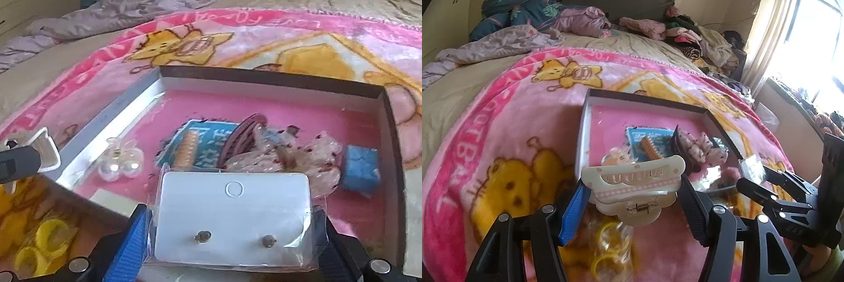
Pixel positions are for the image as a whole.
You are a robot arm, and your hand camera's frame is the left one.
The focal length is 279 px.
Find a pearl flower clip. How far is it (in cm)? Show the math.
Pixel: (121, 159)
Edges: (113, 182), (125, 141)
Span in pixels = sqrt((125 - 113)^2 + (182 - 141)^2) = 43 px
Real span: about 4.0 cm
Depth = focal length * real span / span in pixels = 279 * 4.0 / 43 = 26.0 cm
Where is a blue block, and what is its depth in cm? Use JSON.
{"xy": [360, 167], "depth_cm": 20.5}
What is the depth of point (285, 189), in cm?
10.9
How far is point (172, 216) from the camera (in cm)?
11.0
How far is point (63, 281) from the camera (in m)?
0.063
